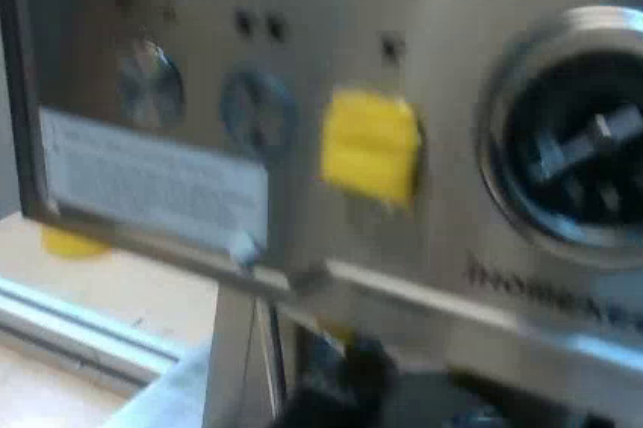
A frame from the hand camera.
Input: Do you know how wide the yellow button @ (372, 135) is?
Output: roughly 21 mm
Input: What depth would a depth sensor at the camera report for the yellow button @ (372, 135)?
Output: roughly 192 mm
